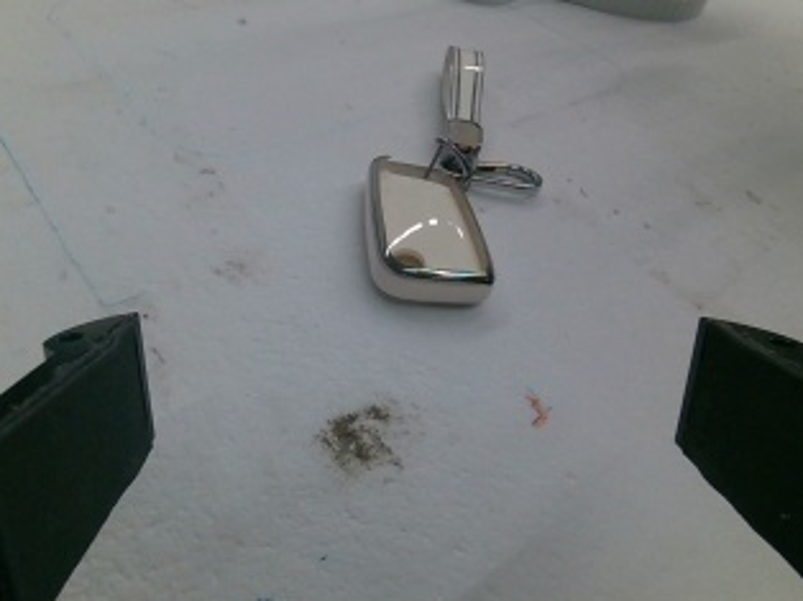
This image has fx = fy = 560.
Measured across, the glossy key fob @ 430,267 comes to 4cm.
